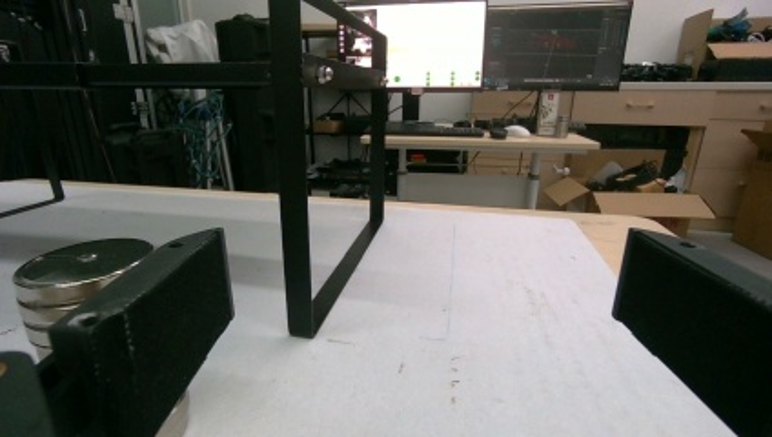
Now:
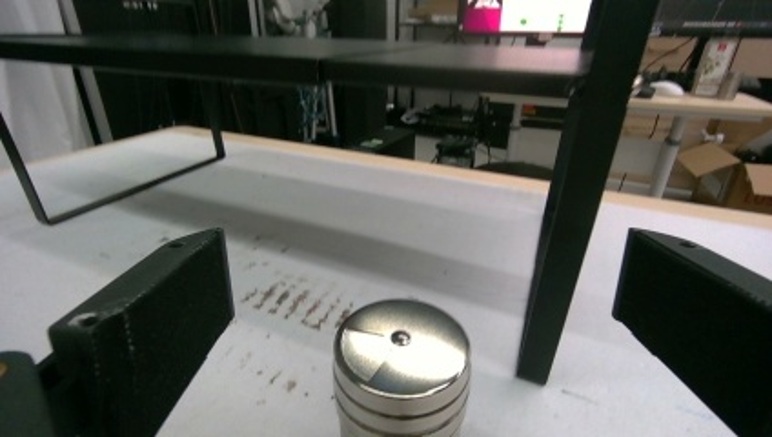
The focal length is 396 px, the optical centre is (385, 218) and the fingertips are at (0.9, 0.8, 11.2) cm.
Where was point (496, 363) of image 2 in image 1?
[275, 328]
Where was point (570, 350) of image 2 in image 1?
[350, 312]
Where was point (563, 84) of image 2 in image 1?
[263, 70]
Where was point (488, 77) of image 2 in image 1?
[215, 69]
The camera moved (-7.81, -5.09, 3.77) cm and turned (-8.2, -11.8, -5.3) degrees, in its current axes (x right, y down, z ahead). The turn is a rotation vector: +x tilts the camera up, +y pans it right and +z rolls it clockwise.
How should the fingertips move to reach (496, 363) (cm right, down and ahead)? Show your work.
Match in image 1: (275, 328)
Lens distortion: small
Without the rotation = (275, 328) rotated by (8.2, 11.8, 5.3) degrees = (355, 260)
Shift in x = 355 - 496 = -141 px
Pixels from centre = 355 - 385 = -30 px
Depth = (focal length × move right - pixels from centre × move ahead) / shift = (396 × (-7.81) - (-30) × 3.77) / (-141) = (-3092.76 - (-113.1)) / (-141) = -2979.66 / (-141) = 21.1 cm
Right of the camera = (x - centre x) × depth / focal length = (496 - 385) × 21.1 / 396 = 5.9 cm
Down from the camera = (y - centre y) × depth / focal length = (363 - 218) × 21.1 / 396 = 7.7 cm
Offset = (right, down, depth) - fingertips = (5.9, 7.7, 21.1) - (0.9, 0.8, 11.2) = (5.0, 6.9, 9.9) cm
Would closing now pinch that exact spot? no
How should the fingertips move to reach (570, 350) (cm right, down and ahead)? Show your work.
Match in image 1: (350, 312)
Lens distortion: small
Without the rotation = (350, 312) rotated by (8.2, 11.8, 5.3) degrees = (426, 254)
Shift in x = 426 - 570 = -144 px
Pixels from centre = 426 - 385 = 41 px
Depth = (focal length × move right - pixels from centre × move ahead) / shift = (396 × (-7.81) - 41 × 3.77) / (-144) = (-3092.76 - 154.57) / (-144) = -3247.33 / (-144) = 22.6 cm
Right of the camera = (x - centre x) × depth / focal length = (570 - 385) × 22.6 / 396 = 10.6 cm
Down from the camera = (y - centre y) × depth / focal length = (350 - 218) × 22.6 / 396 = 7.5 cm
Offset = (right, down, depth) - fingertips = (10.6, 7.5, 22.6) - (0.9, 0.8, 11.2) = (9.7, 6.7, 11.4) cm
Would closing now pinch that exact spot? no
